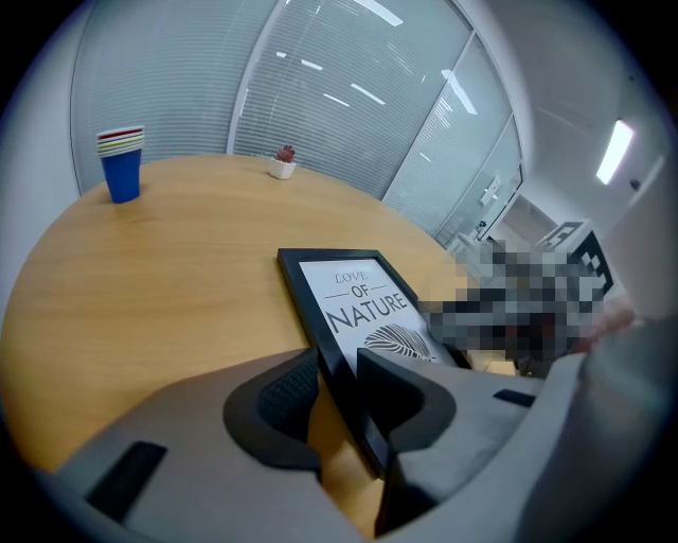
The small potted plant — depth?
13.8 inches.
